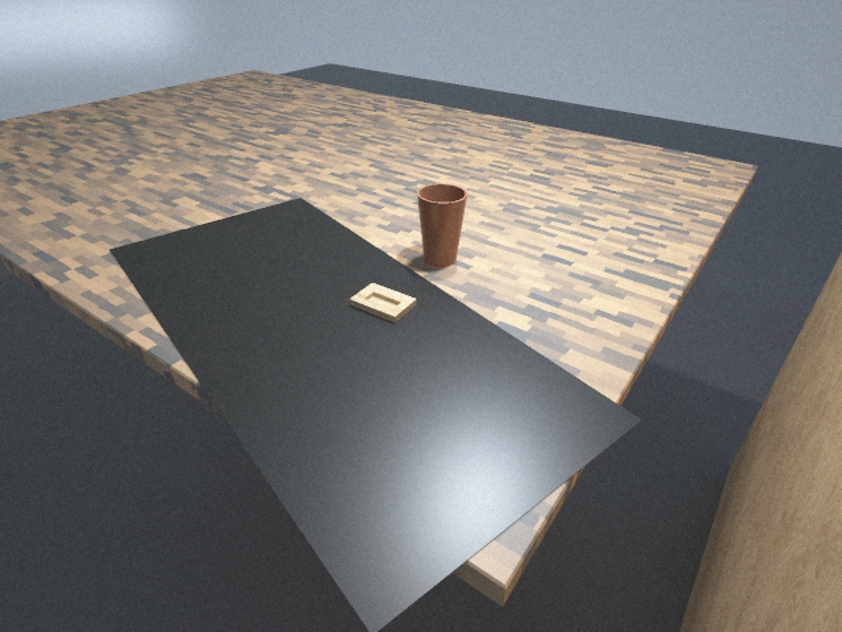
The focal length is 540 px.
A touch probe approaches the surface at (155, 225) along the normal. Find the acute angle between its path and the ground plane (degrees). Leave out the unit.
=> 90
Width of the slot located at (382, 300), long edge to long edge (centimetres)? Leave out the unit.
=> 1.9
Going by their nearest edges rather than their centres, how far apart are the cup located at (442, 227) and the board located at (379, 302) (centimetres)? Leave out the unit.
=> 9.6
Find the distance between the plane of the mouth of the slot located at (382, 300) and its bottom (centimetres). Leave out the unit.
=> 0.6
